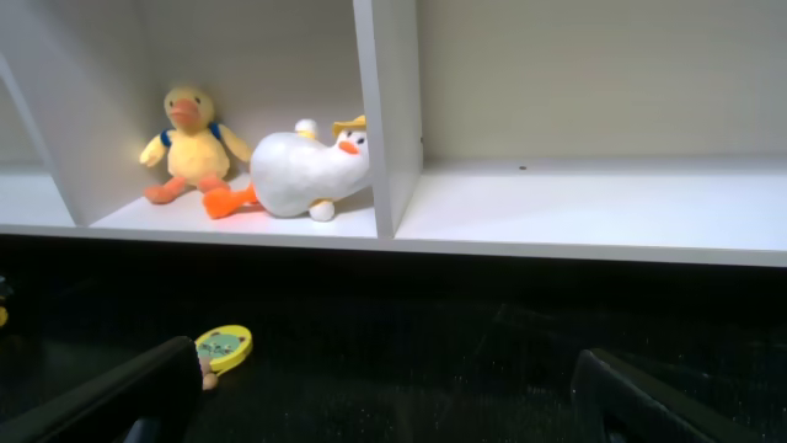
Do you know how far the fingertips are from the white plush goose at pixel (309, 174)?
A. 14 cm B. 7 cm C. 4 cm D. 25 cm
D
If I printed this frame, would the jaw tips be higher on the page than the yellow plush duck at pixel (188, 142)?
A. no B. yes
A
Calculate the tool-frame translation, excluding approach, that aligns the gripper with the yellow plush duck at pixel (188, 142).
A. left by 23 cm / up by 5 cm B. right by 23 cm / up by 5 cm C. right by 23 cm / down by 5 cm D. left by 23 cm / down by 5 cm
D
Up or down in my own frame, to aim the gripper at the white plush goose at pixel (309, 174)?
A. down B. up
A
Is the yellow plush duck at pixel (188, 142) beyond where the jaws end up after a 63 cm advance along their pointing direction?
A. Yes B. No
B
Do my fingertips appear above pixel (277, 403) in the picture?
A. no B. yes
B
